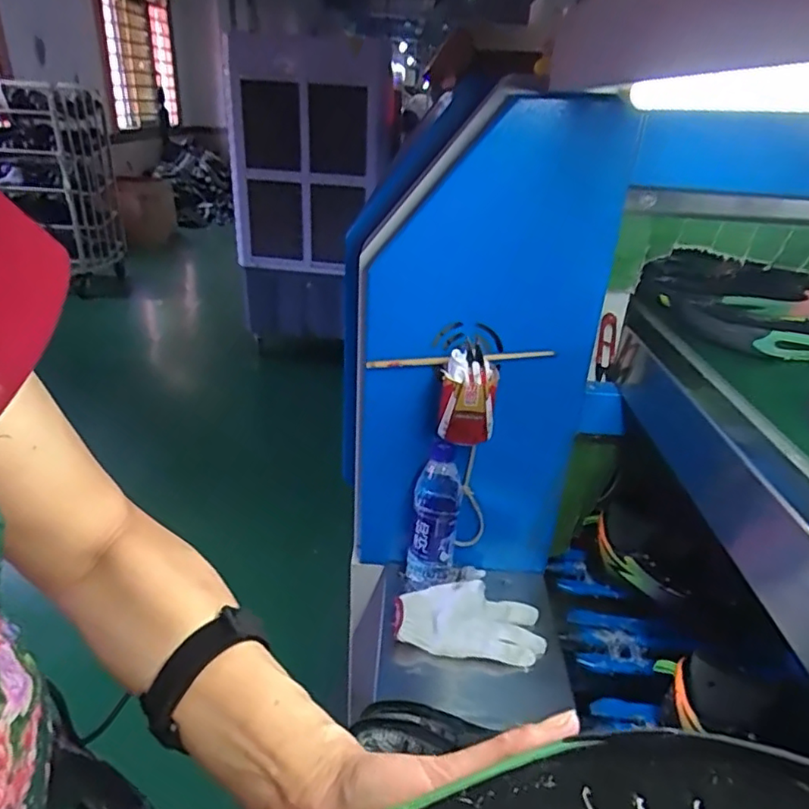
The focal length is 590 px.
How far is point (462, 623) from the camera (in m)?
0.74
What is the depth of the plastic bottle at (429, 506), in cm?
79.8
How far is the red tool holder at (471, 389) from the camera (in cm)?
70.5
